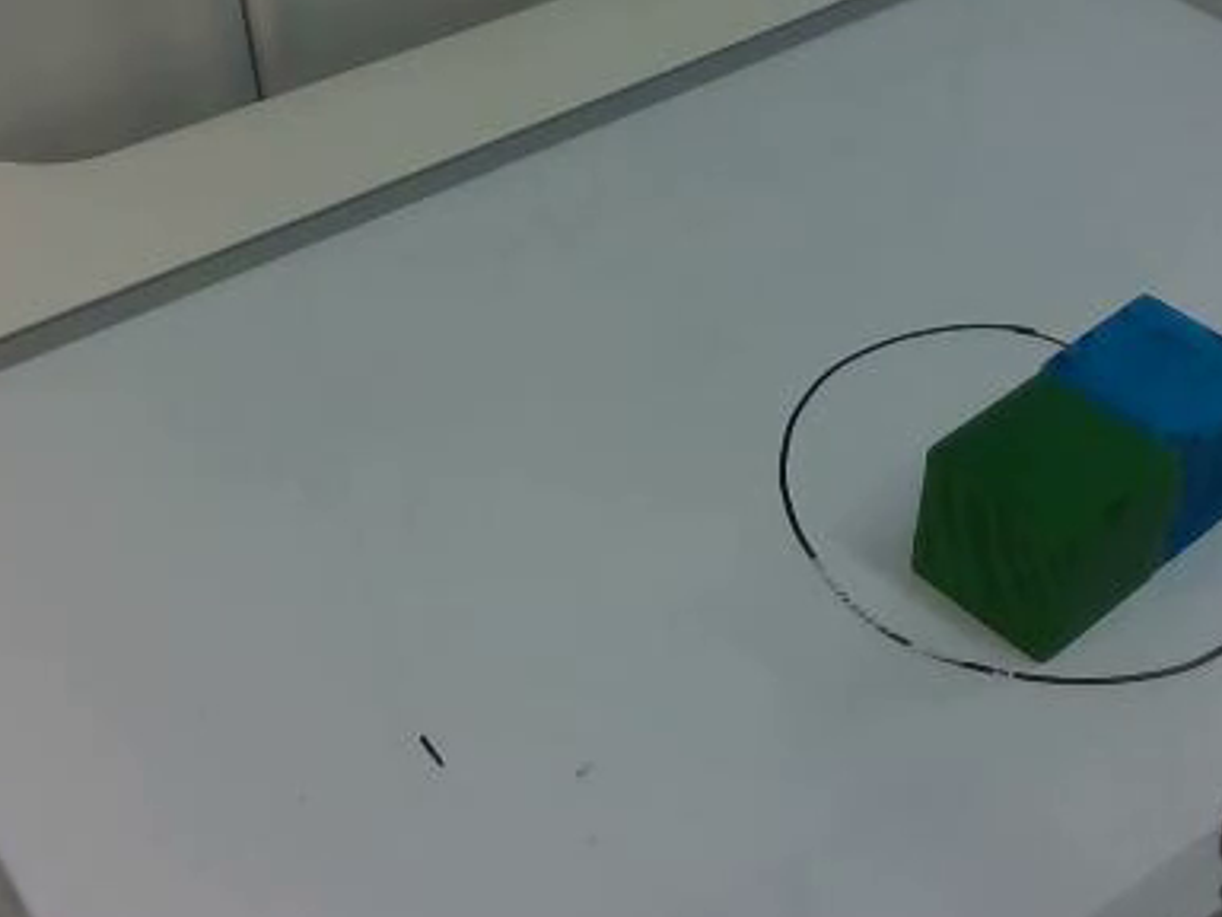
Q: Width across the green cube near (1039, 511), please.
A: 2.7 in.
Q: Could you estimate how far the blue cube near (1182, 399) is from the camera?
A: 20.8 in.
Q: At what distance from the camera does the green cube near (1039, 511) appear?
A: 19.7 in.
